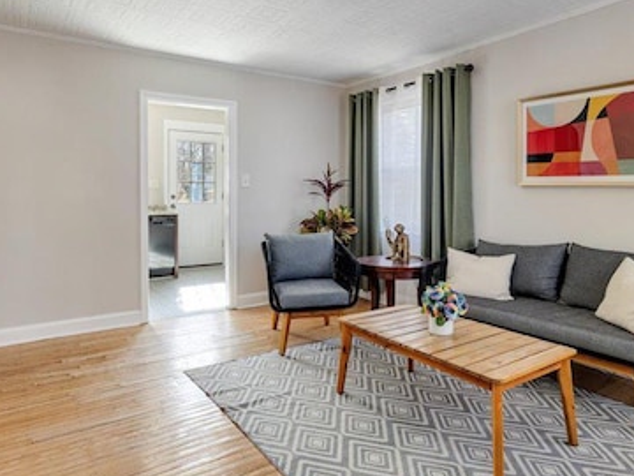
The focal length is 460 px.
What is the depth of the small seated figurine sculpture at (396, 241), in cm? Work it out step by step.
Endpoints: (396, 223), (400, 263)
True span ≈ 36.0 cm
Span in pixels = sqrt((400 - 396)^2 + (263 - 223)^2) = 40 px
Depth = focal length * true span / span in pixels = 460 * 36.0 / 40 = 414.0 cm
